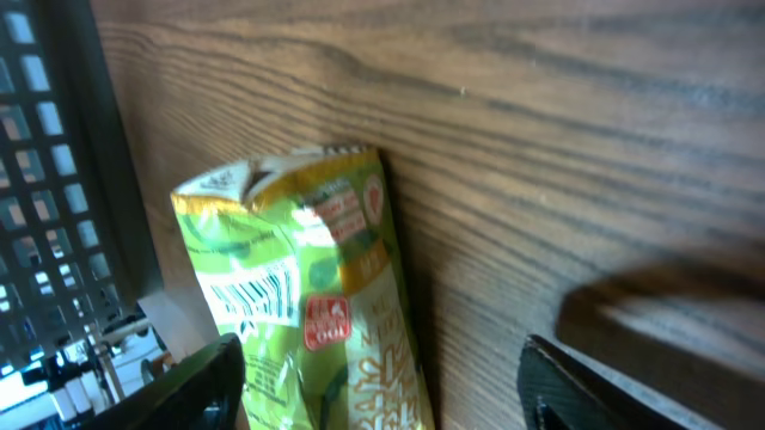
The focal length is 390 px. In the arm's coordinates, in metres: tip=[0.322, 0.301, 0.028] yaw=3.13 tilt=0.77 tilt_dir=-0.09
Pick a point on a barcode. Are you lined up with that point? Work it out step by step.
Barcode: pixel (254, 294)
Spot straight below the gripper: (462, 295)
Offset right in the image ≈ -0.037 m
Offset up in the image ≈ 0.006 m
Image right, in the arm's axes = (cos(yaw), sin(yaw)) = (cos(3.13), sin(3.13)) = (-1.000, 0.012)
Image up, in the arm's axes = (-sin(yaw), cos(yaw)) = (-0.012, -1.000)
Move = offset right · image right + offset up · image up = -0.037 · (-1.000, 0.012) + 0.006 · (-0.012, -1.000) = (0.037, -0.006) m
Goal = tip + move = (0.322, 0.301) + (0.037, -0.006) = (0.359, 0.295) m
Length of the move = √(0.037² + (-0.006)²) = 0.037 m
Lined up (within 0.02 m)? 0.037 ≥ 0.02, so no
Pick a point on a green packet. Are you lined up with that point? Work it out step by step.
Green packet: pixel (285, 221)
Spot straight below the gripper: (462, 295)
Offset right in the image ≈ -0.027 m
Offset up in the image ≈ 0.029 m
Image right, in the arm's axes = (cos(yaw), sin(yaw)) = (cos(3.13), sin(3.13)) = (-1.000, 0.012)
Image up, in the arm's axes = (-sin(yaw), cos(yaw)) = (-0.012, -1.000)
Move = offset right · image right + offset up · image up = -0.027 · (-1.000, 0.012) + 0.029 · (-0.012, -1.000) = (0.027, -0.029) m
Goal = tip + move = (0.322, 0.301) + (0.027, -0.029) = (0.349, 0.272) m
Length of the move = √(0.027² + (-0.029)²) = 0.040 m
Lined up (within 0.02 m)? 0.040 ≥ 0.02, so no
